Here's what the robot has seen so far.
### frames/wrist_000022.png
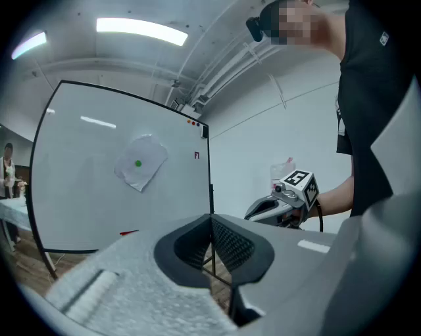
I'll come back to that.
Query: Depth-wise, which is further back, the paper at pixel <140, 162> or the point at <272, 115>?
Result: The point at <272, 115>
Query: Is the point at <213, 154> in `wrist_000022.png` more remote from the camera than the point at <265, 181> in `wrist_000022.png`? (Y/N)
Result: Y
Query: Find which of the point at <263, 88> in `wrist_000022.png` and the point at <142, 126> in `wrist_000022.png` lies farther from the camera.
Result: The point at <263, 88> in `wrist_000022.png`
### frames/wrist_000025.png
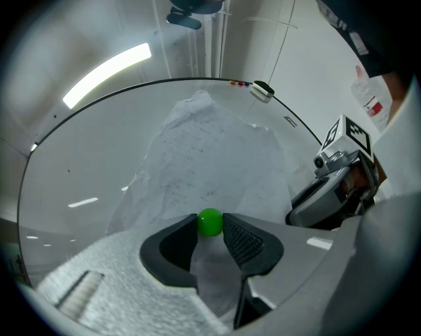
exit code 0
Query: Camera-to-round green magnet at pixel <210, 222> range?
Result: 0.3 ft
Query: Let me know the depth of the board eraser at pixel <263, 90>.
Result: 1.3 ft
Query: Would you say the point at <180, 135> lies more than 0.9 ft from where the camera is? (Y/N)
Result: N
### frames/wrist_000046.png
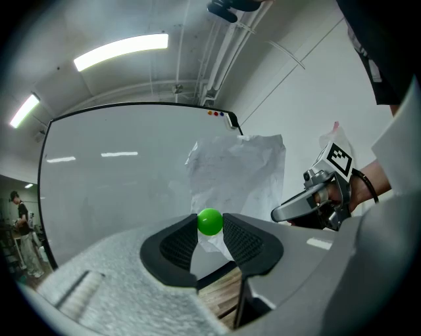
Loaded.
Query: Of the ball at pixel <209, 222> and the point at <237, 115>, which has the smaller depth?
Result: The ball at pixel <209, 222>
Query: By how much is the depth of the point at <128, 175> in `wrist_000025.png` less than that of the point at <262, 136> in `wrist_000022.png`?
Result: 4.1 ft
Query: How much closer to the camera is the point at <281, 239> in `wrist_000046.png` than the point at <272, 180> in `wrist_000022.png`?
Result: 3.3 ft
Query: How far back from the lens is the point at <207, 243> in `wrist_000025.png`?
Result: 0.3 ft
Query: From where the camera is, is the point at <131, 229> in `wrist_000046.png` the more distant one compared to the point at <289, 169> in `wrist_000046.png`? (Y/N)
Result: N
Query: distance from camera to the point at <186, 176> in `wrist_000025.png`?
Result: 0.4 ft
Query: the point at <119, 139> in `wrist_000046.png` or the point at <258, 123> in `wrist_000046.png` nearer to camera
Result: The point at <119, 139> in `wrist_000046.png`
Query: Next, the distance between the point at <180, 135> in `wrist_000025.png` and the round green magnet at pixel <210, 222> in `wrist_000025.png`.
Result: 0.4 ft
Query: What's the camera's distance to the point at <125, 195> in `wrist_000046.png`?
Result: 0.9 ft
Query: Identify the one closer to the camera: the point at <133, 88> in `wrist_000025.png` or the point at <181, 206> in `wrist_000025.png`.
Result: The point at <181, 206> in `wrist_000025.png`
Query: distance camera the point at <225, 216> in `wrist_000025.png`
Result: 0.3 ft
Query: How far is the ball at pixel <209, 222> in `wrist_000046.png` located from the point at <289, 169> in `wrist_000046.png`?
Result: 4.9 ft
